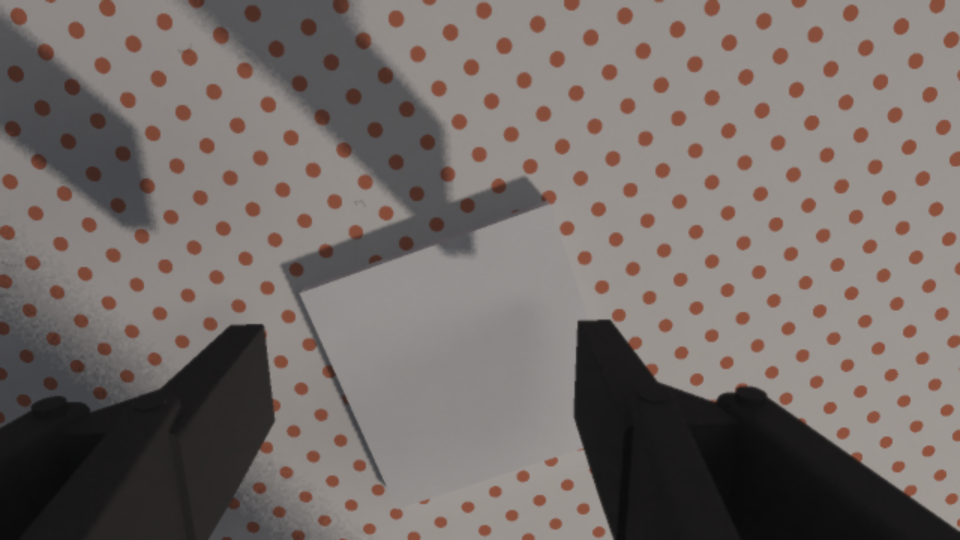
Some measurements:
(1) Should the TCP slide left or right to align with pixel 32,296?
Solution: Left, I think.
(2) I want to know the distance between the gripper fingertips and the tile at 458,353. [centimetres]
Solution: Close to 3.0 centimetres.
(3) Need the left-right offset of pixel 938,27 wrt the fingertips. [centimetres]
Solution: 12.5 centimetres right, approximately.
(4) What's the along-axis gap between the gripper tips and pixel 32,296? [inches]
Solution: Around 1.4 inches to go.
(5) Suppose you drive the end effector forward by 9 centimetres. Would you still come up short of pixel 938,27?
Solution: Nope.
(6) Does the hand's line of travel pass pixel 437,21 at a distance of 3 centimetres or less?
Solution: Nope.
